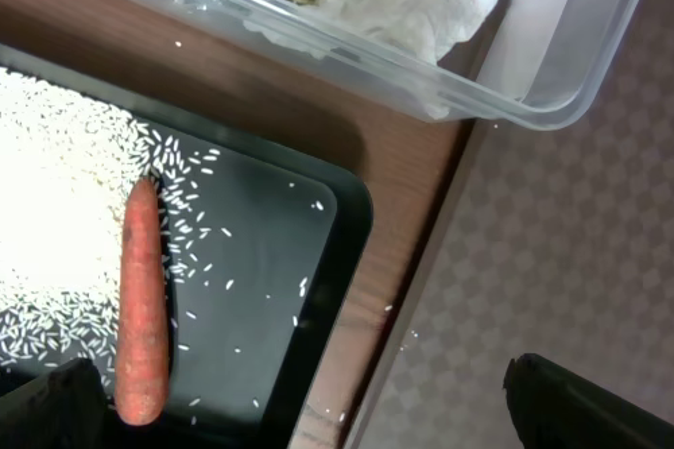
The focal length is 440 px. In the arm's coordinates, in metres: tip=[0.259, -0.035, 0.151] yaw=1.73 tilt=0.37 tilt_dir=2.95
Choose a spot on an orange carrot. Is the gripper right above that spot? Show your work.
Orange carrot: pixel (143, 335)
Where the gripper would land: (262, 254)
Error right in the image ~ -0.063 m
Error up in the image ~ -0.038 m
Image right, in the arm's axes = (cos(yaw), sin(yaw)) = (cos(1.73), sin(1.73)) = (-0.159, 0.987)
Image up, in the arm's axes = (-sin(yaw), cos(yaw)) = (-0.987, -0.159)
Move = error right * image right + error up * image up = -0.063 * (-0.159, 0.987) + (-0.038) * (-0.987, -0.159) = (0.048, -0.056) m
New position = tip + move = (0.259, -0.035) + (0.048, -0.056) = (0.307, -0.091) m
Distance to move = sqrt(0.048**2 + (-0.056)**2) = 0.074 m
Lined up (within 0.02 m)? 0.074 >= 0.02, so no
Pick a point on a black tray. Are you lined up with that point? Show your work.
Black tray: pixel (295, 240)
Where the gripper would land: (262, 254)
Error right in the image ~ 0.020 m
Error up in the image ~ 0.008 m
Image right, in the arm's axes = (cos(yaw), sin(yaw)) = (cos(1.73), sin(1.73)) = (-0.159, 0.987)
Image up, in the arm's axes = (-sin(yaw), cos(yaw)) = (-0.987, -0.159)
Move = error right * image right + error up * image up = 0.020 * (-0.159, 0.987) + 0.008 * (-0.987, -0.159) = (-0.011, 0.018) m
New position = tip + move = (0.259, -0.035) + (-0.011, 0.018) = (0.248, -0.017) m
Distance to move = sqrt((-0.011)**2 + 0.018**2) = 0.021 m
Lined up (within 0.02 m)? 0.021 >= 0.02, so no
